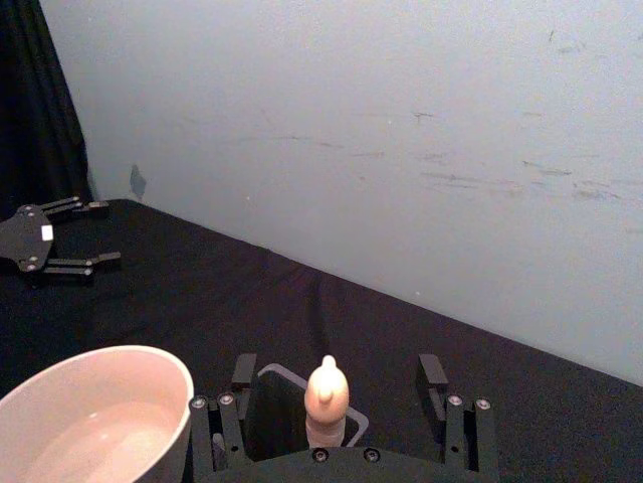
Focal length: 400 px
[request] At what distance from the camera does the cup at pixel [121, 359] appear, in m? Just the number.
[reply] 0.306
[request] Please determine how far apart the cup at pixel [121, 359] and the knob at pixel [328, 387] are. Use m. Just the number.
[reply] 0.231
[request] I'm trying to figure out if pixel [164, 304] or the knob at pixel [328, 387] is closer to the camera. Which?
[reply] knob at pixel [328, 387]
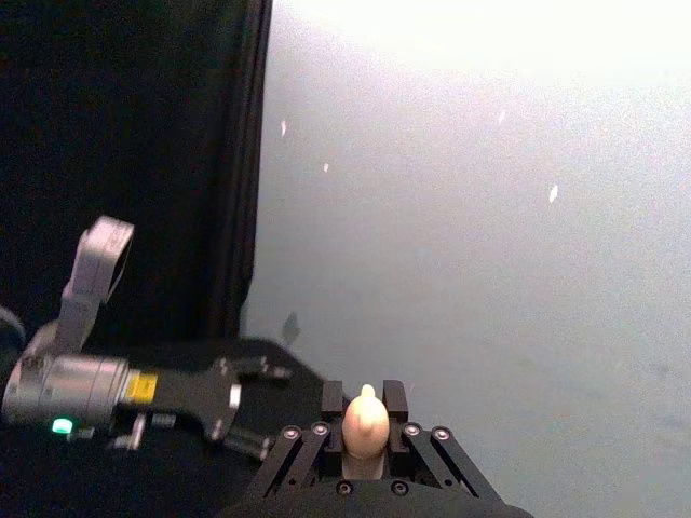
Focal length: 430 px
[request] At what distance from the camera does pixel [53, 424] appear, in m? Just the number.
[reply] 0.321
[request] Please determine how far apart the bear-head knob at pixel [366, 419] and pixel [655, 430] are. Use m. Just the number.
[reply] 0.358
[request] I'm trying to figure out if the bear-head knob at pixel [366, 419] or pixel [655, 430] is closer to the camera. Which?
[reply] bear-head knob at pixel [366, 419]
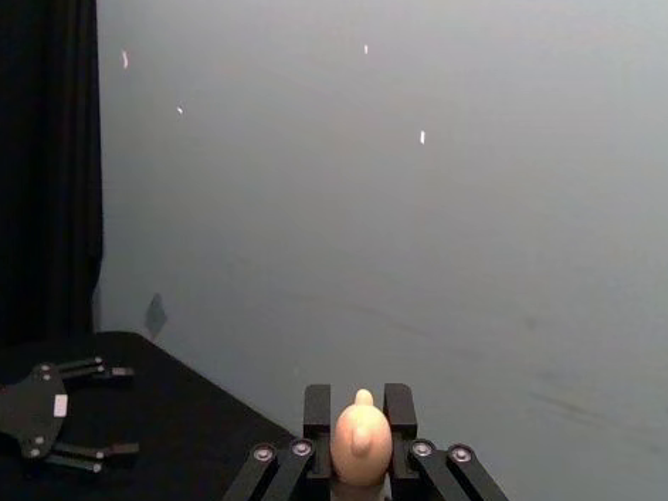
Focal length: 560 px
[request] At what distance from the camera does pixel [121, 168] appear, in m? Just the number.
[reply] 0.932
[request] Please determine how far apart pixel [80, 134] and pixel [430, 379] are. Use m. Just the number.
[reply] 0.753
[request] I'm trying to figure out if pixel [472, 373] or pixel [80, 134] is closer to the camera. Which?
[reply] pixel [472, 373]
